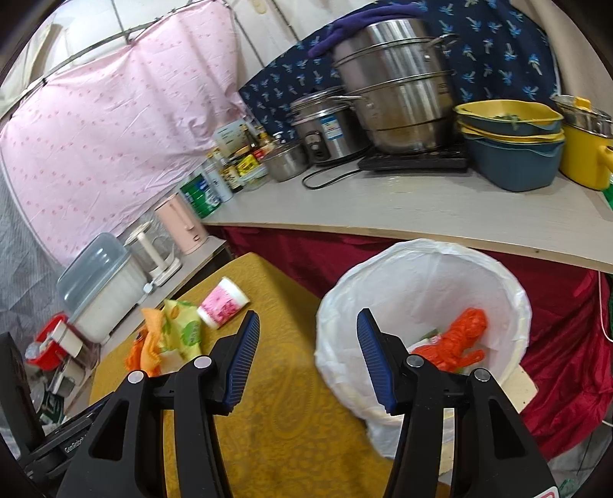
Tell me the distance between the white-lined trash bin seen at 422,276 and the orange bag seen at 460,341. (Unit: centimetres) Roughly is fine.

12 centimetres.

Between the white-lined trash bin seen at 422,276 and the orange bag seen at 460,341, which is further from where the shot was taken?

The white-lined trash bin.

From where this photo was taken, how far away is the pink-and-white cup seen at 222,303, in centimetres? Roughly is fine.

39 centimetres.

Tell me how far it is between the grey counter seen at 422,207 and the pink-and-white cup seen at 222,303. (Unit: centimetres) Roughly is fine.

39 centimetres.

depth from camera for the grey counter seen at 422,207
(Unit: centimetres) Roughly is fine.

38 centimetres.

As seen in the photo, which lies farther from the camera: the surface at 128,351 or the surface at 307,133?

The surface at 307,133.

